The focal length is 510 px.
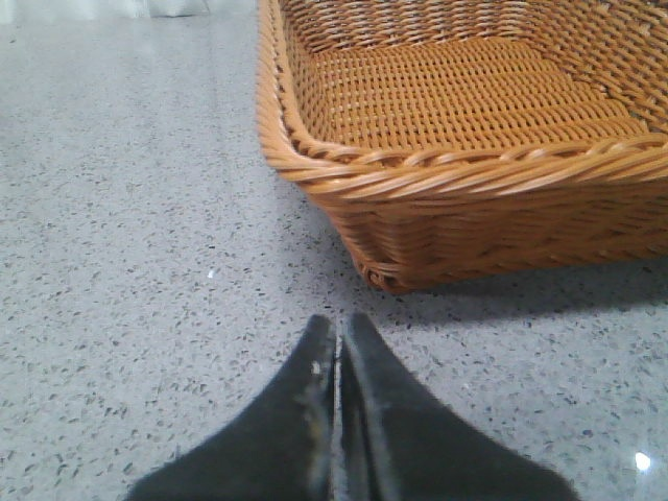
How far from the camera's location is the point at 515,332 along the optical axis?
17.9 centimetres

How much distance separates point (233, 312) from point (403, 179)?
0.297 feet

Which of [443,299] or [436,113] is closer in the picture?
[443,299]

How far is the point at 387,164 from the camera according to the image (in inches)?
5.56

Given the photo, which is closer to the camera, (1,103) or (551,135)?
(551,135)

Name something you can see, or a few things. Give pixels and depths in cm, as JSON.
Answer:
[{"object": "empty brown wicker basket", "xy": [459, 176], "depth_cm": 13.4}]

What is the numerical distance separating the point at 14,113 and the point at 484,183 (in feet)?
1.146

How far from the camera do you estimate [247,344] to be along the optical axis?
17.8 cm

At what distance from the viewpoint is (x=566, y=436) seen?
147mm

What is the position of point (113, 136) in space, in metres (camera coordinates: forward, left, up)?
(0.322, 0.138, 0.058)

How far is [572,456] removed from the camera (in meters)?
0.142

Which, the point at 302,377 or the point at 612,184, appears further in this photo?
the point at 612,184

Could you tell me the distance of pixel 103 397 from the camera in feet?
0.532

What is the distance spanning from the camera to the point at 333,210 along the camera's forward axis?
0.150 meters

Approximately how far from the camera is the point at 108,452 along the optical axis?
147mm

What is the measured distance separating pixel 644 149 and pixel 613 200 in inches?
0.76

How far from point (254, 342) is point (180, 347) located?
25 millimetres

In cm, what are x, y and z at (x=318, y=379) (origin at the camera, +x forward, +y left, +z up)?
(7.9, 0.2, -2.3)
